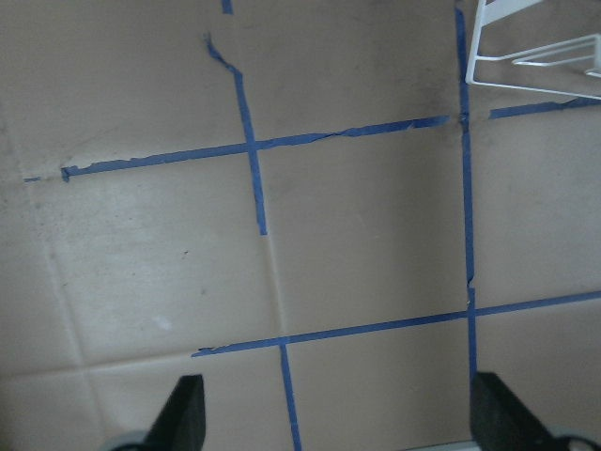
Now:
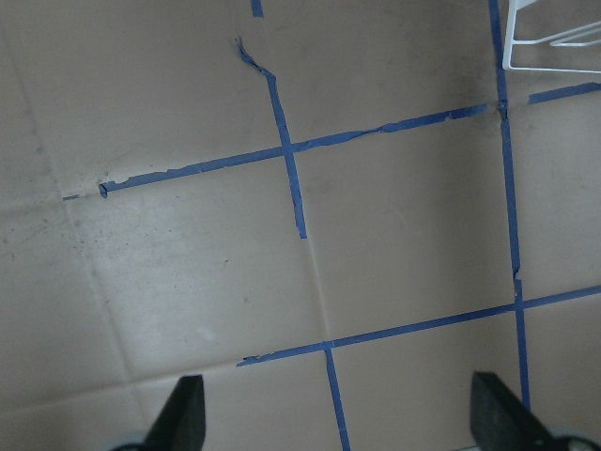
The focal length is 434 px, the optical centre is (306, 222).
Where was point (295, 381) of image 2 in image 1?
[248, 374]
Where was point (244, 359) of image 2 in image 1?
[199, 350]
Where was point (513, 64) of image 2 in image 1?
[476, 79]
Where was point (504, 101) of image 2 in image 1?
[466, 114]
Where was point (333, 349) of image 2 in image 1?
[288, 345]
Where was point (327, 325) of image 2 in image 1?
[283, 321]
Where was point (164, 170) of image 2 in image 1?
[128, 158]
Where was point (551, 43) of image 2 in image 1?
[514, 61]
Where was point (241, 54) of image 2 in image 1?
[209, 50]
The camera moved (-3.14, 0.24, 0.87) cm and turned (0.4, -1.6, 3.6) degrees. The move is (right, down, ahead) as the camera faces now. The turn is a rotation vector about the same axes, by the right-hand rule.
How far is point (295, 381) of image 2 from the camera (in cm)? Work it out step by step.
In image 1: (248, 374)
Lens distortion: small
Without the rotation = (248, 374) rotated by (-0.4, 1.6, -3.6) degrees = (270, 380)
Parallax in x = 270 - 295 = -25 px
Pixels from centre = 270 - 306 = -36 px
Depth = (focal length * move right - pixels from centre * move ahead) / parallax = (434 * (-3.14) - (-36) * 0.87) / (-25) = (-1362.76 - (-31.32)) / (-25) = -1331.44 / (-25) = 53.3 cm
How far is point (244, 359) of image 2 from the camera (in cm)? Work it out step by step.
In image 1: (199, 350)
Lens distortion: small
Without the rotation = (199, 350) rotated by (-0.4, 1.6, -3.6) degrees = (220, 359)
Parallax in x = 220 - 244 = -24 px
Pixels from centre = 220 - 306 = -86 px
Depth = (focal length * move right - pixels from centre * move ahead) / parallax = (434 * (-3.14) - (-86) * 0.87) / (-24) = (-1362.76 - (-74.82)) / (-24) = -1287.94 / (-24) = 53.7 cm
